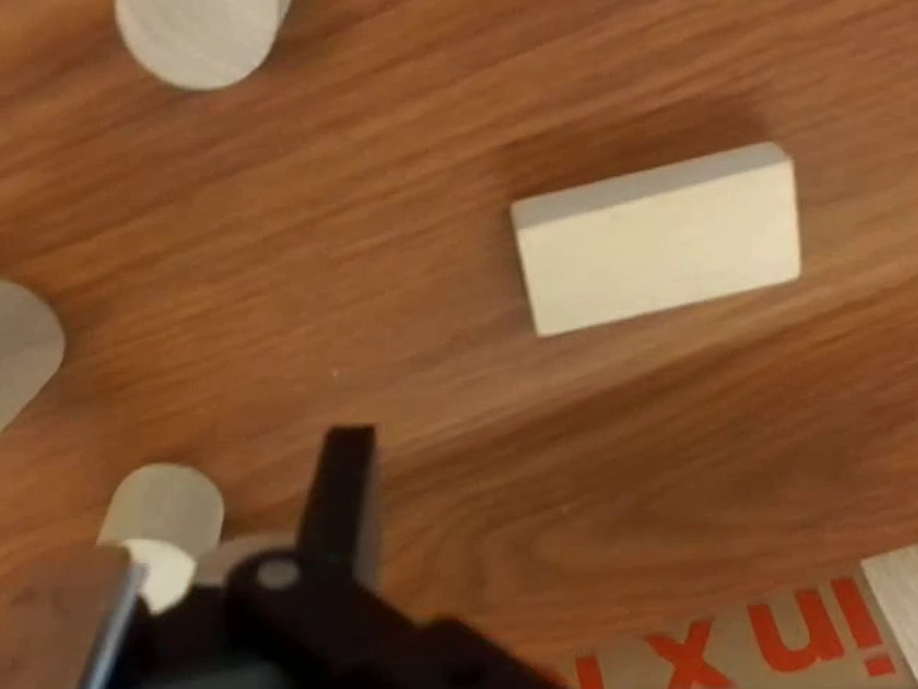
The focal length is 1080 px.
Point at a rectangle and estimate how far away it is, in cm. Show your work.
Pixel: (659, 239)
Opposite edges: (523, 271), (796, 206)
Span in pixels = sqrt((796 - 523)^2 + (271 - 206)^2) = 281 px
Real span ≈ 6.1 cm
Depth = focal length * real span / span in pixels = 1080 * 6.1 / 281 = 23.4 cm
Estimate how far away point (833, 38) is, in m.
0.231
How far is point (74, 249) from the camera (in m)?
0.249
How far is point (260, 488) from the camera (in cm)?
28.6
